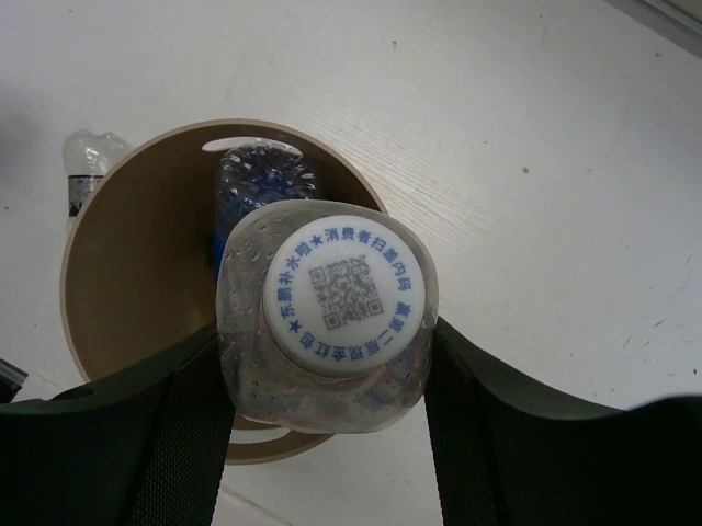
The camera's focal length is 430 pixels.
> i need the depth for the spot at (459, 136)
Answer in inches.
19.1in.
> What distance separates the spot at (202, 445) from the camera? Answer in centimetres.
10.5cm.
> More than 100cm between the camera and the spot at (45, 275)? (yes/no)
No.
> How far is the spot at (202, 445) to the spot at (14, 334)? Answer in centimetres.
50.5cm.
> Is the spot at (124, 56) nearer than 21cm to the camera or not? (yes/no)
No.
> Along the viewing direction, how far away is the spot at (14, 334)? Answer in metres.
0.476m.
